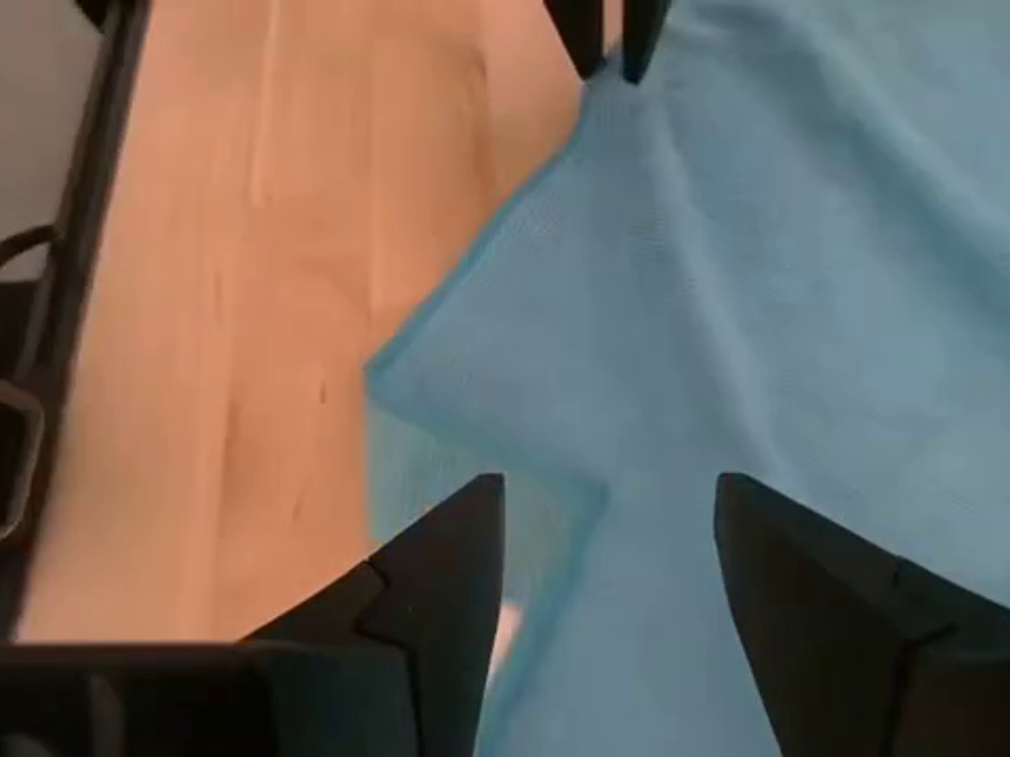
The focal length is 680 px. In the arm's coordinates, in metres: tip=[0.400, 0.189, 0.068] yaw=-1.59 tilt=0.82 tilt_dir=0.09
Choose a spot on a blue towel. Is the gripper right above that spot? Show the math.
Blue towel: at (849, 280)
Where the gripper would land: (637, 587)
Gap right in the picture ≈ 0.071 m
Gap up in the picture ≈ 0.092 m
Picture right, in the arm's axes = (cos(yaw), sin(yaw)) = (cos(-1.59), sin(-1.59)) = (-0.019, -1.000)
Picture up, in the arm's axes = (-sin(yaw), cos(yaw)) = (1.000, -0.019)
Move = gap right × picture right + gap up × picture up = 0.071 × (-0.019, -1.000) + 0.092 × (1.000, -0.019) = (0.091, -0.073) m
Target = tip + move = (0.400, 0.189) + (0.091, -0.073) = (0.491, 0.116) m
Length of the move = √(0.091² + (-0.073)²) = 0.117 m
Lined up (within 0.02 m)? 0.117 ≥ 0.02, so no
